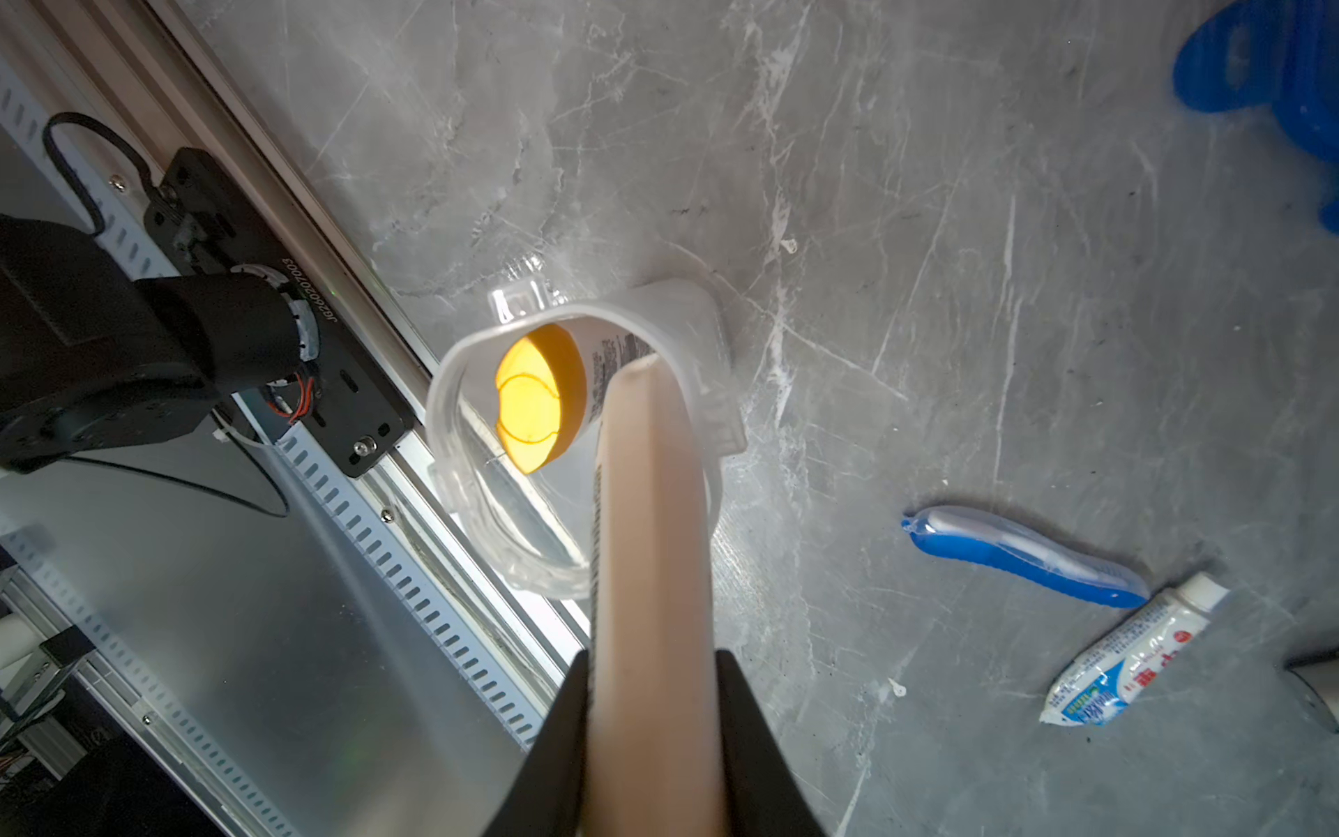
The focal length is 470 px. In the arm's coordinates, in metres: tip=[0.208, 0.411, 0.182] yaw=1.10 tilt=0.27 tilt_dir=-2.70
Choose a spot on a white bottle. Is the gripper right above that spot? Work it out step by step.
White bottle: at (652, 545)
Where the gripper would land: (726, 412)
Offset right in the image ≈ 0.000 m
Offset up in the image ≈ 0.031 m (as if seen from straight overhead; perspective puts the point's pixel below the landing spot)
Image right, in the arm's axes = (cos(yaw), sin(yaw)) = (cos(1.10), sin(1.10)) = (0.454, 0.891)
Image up, in the arm's axes = (-sin(yaw), cos(yaw)) = (-0.891, 0.454)
Move = offset right · image right + offset up · image up = 0.000 · (0.454, 0.891) + 0.031 · (-0.891, 0.454) = (-0.028, 0.014) m
Target = tip + move = (0.208, 0.411) + (-0.028, 0.014) = (0.180, 0.425) m
Distance to move = √((-0.028)² + 0.014²) = 0.031 m
Lined up (within 0.02 m)? 0.031 ≥ 0.02, so no
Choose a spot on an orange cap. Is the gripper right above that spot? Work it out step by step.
Orange cap: at (535, 405)
Where the gripper would land: (726, 412)
Offset right in the image ≈ -0.048 m
Offset up in the image ≈ 0.036 m
Image right, in the arm's axes = (cos(yaw), sin(yaw)) = (cos(1.10), sin(1.10)) = (0.454, 0.891)
Image up, in the arm's axes = (-sin(yaw), cos(yaw)) = (-0.891, 0.454)
Move = offset right · image right + offset up · image up = -0.048 · (0.454, 0.891) + 0.036 · (-0.891, 0.454) = (-0.054, -0.026) m
Target = tip + move = (0.208, 0.411) + (-0.054, -0.026) = (0.154, 0.385) m
Distance to move = √((-0.054)² + (-0.026)²) = 0.060 m
Lined up (within 0.02 m)? 0.060 ≥ 0.02, so no
